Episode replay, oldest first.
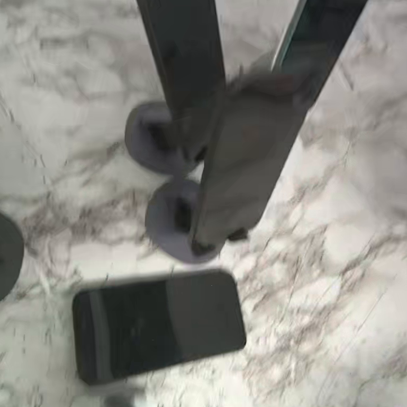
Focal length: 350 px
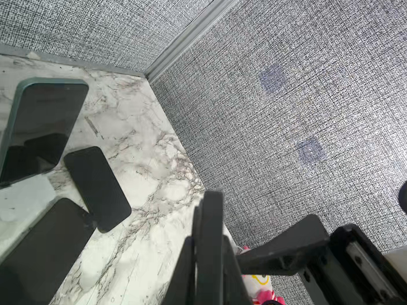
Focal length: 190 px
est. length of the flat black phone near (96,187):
5.8 in
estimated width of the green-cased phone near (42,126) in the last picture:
3.1 in
